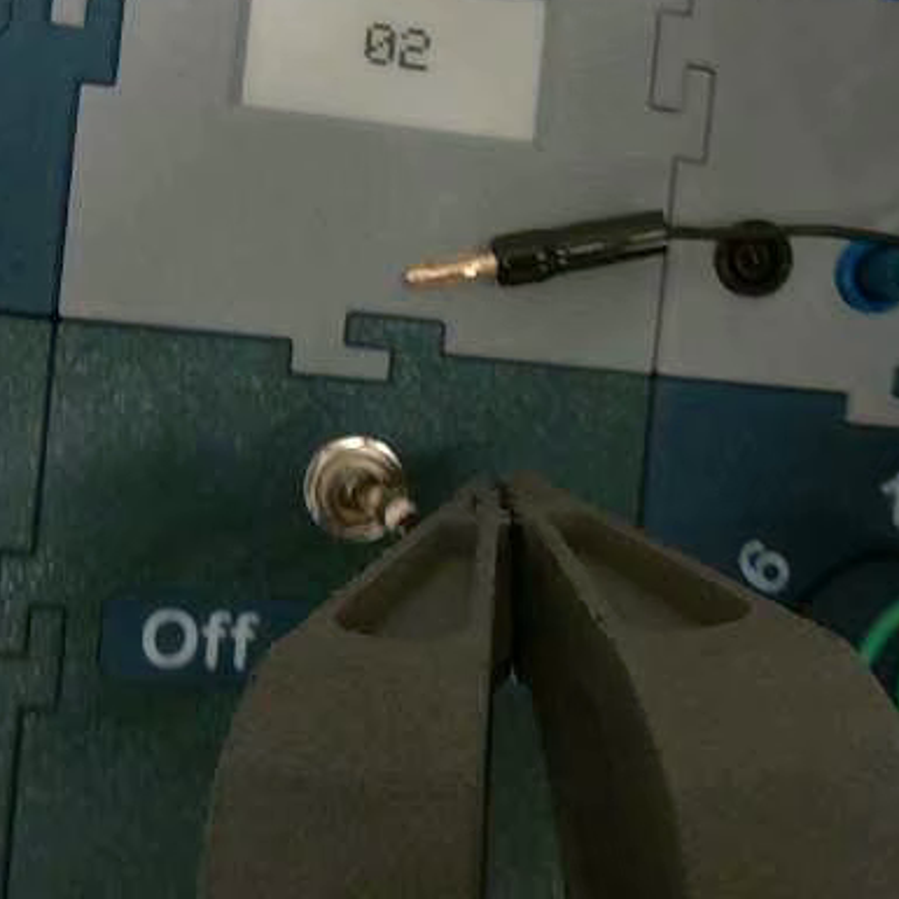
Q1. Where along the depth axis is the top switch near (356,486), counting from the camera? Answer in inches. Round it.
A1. The depth is 7 in.

